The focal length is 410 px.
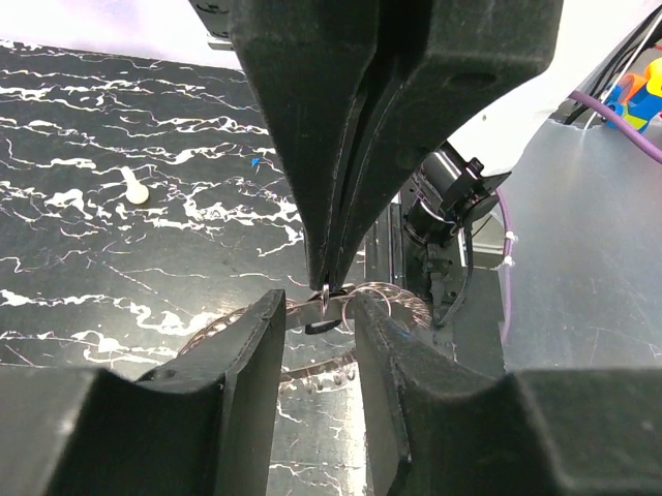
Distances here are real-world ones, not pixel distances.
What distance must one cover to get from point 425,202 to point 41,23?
0.61 m

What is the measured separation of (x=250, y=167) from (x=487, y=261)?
31.6 centimetres

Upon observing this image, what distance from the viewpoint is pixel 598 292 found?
0.49 m

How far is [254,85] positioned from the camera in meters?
0.07

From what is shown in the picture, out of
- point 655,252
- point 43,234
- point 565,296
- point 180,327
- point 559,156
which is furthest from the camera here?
point 559,156

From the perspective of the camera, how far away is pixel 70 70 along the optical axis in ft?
1.84

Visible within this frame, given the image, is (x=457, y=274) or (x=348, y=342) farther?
(x=457, y=274)

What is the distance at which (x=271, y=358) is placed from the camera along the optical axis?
0.11 m

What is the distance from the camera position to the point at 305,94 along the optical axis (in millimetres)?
74

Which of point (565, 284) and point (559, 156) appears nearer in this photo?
point (565, 284)

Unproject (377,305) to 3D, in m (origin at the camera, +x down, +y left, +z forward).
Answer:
(0.017, -0.017, 0.126)

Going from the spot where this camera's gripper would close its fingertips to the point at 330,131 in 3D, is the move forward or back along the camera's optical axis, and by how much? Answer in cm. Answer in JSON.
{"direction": "back", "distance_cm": 6.1}

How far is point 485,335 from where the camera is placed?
44.4cm

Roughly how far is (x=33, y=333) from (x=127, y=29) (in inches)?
17.56

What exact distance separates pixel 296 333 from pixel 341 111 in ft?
1.18

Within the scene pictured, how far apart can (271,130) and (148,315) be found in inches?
14.71

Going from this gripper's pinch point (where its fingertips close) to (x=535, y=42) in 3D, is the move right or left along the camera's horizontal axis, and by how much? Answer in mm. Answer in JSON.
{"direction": "right", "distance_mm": 34}

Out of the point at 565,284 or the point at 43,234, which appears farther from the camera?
the point at 565,284

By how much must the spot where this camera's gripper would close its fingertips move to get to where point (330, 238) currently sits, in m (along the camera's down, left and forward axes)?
(-0.022, -0.004, -0.018)

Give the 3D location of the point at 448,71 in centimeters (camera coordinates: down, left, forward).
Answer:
(-2.9, -2.0, 6.6)

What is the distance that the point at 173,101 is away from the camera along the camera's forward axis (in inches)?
21.89

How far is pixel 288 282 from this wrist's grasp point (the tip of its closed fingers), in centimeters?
29.9

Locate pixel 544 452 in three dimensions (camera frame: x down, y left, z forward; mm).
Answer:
(15, -16, 30)

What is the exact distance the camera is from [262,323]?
10.6 cm

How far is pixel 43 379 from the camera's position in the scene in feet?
0.11

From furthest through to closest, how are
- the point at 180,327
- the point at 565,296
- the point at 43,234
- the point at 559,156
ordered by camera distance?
the point at 559,156 → the point at 565,296 → the point at 43,234 → the point at 180,327

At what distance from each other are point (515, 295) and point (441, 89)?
0.46 meters
